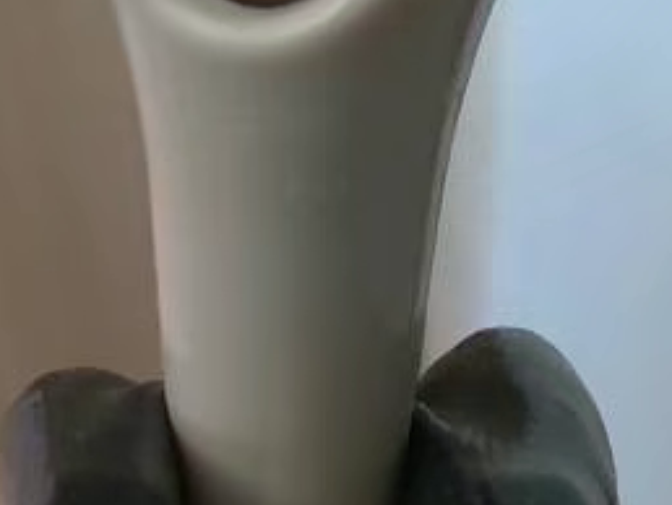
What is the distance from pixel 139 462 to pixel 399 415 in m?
0.022

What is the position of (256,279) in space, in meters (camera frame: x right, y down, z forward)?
(-0.006, 0.002, 0.074)

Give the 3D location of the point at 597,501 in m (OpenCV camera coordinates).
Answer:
(0.017, 0.017, 0.072)

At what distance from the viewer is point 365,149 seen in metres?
0.069

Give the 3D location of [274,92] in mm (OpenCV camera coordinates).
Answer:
(-4, -10, 66)

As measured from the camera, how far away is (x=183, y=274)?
0.077 meters

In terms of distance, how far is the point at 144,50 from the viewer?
0.068m

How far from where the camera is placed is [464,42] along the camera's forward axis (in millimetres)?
71

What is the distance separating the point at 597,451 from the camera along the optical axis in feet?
0.267

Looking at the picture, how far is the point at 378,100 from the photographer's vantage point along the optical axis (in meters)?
0.068

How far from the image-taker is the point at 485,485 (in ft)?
0.237

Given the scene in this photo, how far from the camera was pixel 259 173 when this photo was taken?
0.069 m

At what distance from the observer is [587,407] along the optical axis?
9.2 cm

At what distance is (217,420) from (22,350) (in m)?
0.643
